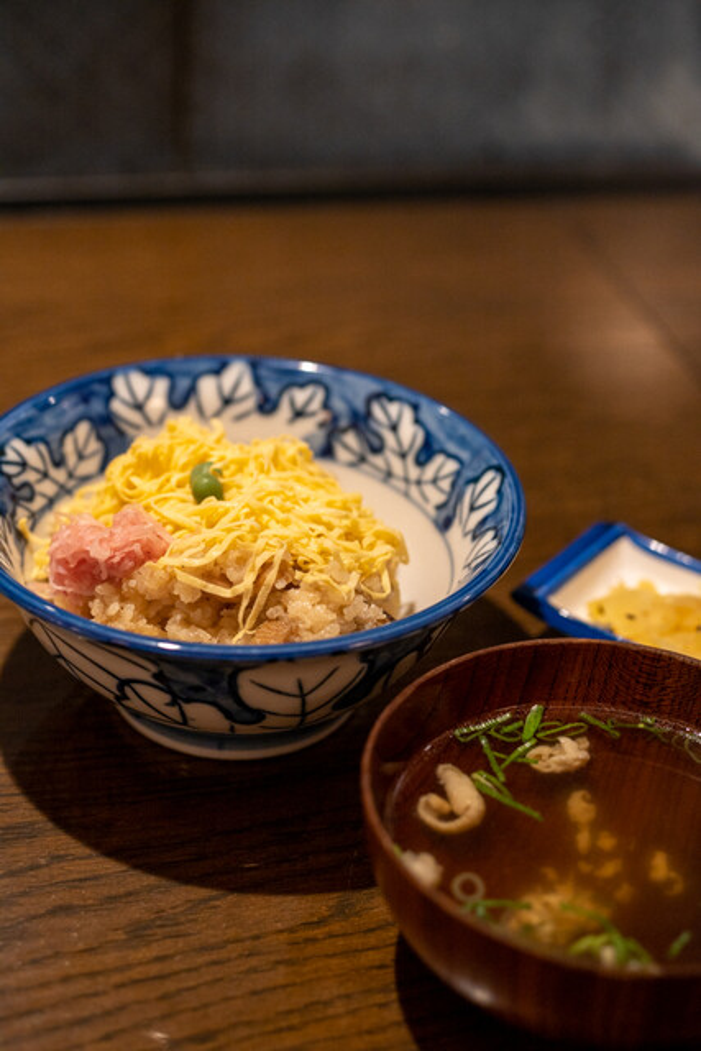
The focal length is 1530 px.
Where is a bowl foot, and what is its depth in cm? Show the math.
Location: (233, 739)
Edge pixels: (127, 721), (339, 728)
Apparent span = √((339 - 127)² + (728 - 721)²) = 212 px
True span ≈ 6.0 cm
Depth = focal length × true span / apparent span = 1530 × 6.0 / 212 = 43.3 cm
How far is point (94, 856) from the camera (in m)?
0.40
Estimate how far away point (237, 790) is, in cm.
42.6
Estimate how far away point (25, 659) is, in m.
0.47
